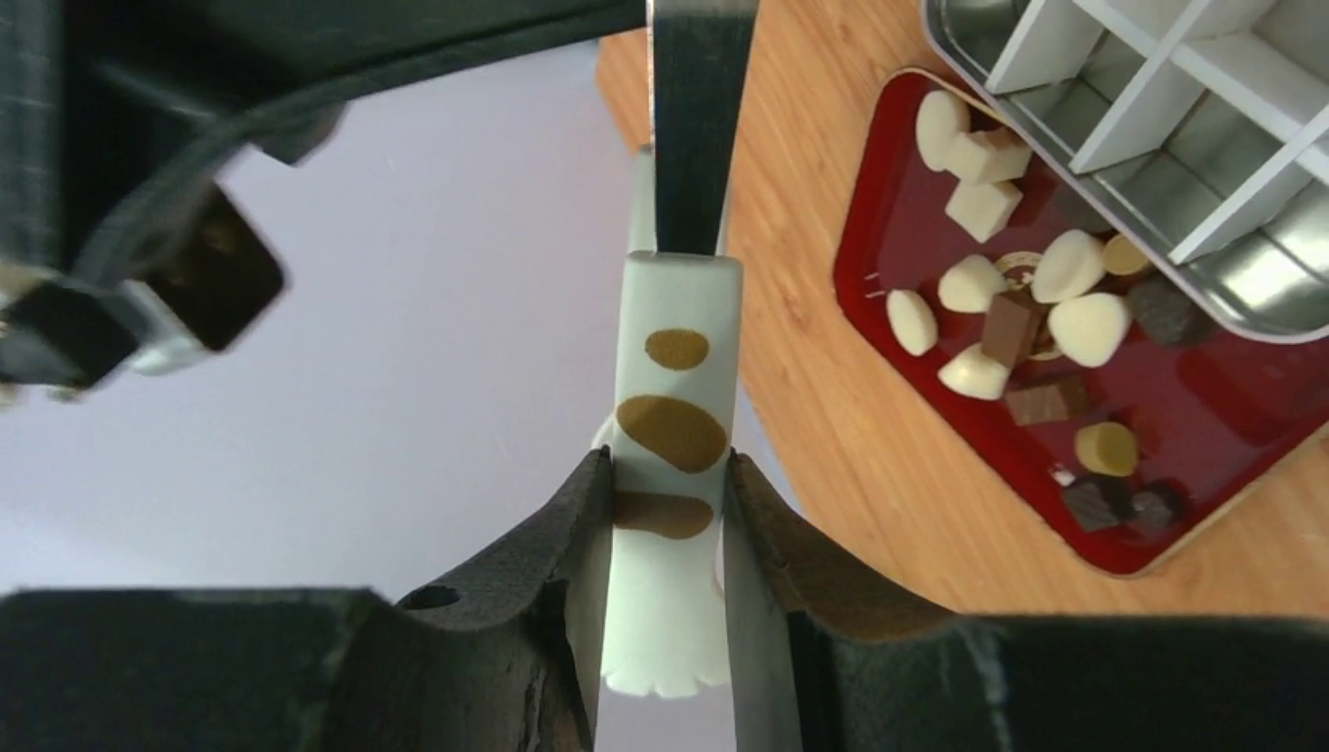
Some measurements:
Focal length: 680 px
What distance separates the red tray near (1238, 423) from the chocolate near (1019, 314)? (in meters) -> approx. 0.095 meters
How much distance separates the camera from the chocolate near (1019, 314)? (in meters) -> approx. 0.321 meters
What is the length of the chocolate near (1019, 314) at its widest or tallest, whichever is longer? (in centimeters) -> approx. 3.8 centimeters
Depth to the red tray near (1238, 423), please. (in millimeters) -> approx. 264 millimeters
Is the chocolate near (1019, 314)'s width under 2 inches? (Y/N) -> Y
